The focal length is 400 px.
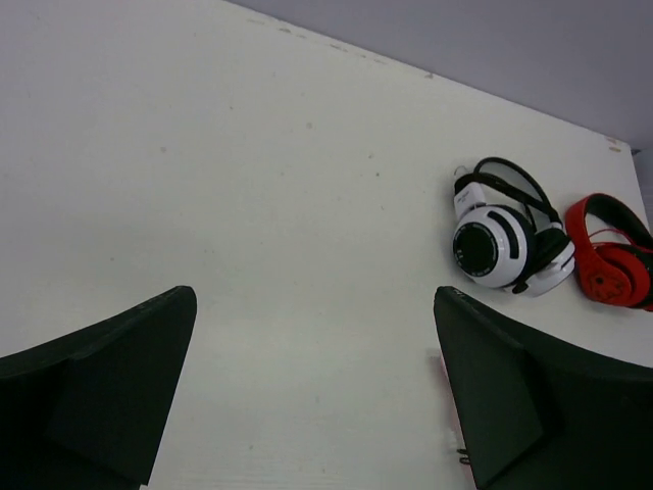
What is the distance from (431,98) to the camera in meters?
0.59

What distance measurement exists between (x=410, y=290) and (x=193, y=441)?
283 millimetres

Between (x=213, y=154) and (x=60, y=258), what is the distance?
0.19 m

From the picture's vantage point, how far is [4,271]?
0.35 m

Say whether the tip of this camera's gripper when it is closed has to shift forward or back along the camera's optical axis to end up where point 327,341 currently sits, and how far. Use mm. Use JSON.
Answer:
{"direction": "forward", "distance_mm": 279}

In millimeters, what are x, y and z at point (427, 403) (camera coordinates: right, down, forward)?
(109, 171, 444)

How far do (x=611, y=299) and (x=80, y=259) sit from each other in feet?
2.11

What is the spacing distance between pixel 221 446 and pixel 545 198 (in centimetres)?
51.0

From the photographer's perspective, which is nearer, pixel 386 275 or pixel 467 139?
pixel 386 275

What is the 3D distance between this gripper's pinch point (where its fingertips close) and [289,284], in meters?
0.29

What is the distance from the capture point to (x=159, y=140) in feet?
1.43

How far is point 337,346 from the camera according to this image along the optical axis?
0.43 m

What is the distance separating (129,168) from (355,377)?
12.80 inches

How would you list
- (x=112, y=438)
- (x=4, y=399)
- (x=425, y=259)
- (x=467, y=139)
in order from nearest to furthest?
(x=4, y=399), (x=112, y=438), (x=425, y=259), (x=467, y=139)

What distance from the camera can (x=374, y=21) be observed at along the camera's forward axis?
21.31 inches

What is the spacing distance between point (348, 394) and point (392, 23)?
0.48 m

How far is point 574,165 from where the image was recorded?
0.66m

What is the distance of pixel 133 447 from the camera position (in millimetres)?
104

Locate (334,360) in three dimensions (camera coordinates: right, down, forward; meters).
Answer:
(0.005, 0.118, 0.425)

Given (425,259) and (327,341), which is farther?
(425,259)

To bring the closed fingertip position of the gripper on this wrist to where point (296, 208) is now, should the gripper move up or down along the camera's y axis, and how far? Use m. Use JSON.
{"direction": "up", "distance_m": 0.065}

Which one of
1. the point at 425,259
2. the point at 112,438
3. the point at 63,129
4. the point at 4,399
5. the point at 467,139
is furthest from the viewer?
the point at 467,139

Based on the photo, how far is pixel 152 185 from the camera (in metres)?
0.42

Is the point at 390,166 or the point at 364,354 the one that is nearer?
the point at 364,354

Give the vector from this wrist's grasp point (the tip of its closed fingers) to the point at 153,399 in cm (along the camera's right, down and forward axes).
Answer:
(-4.5, 2.7, -3.4)

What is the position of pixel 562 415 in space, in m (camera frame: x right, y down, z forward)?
(0.041, 0.029, 0.069)

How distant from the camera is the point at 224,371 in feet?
1.27
